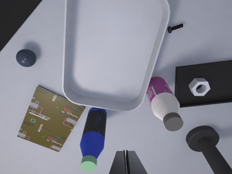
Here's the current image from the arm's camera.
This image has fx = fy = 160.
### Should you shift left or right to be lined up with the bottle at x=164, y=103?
right

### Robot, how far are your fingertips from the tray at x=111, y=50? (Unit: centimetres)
28.1 cm

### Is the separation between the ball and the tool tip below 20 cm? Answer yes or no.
no

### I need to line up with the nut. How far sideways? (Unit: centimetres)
right 21.6 cm

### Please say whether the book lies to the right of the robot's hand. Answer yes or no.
no

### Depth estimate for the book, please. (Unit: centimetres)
43.7 cm

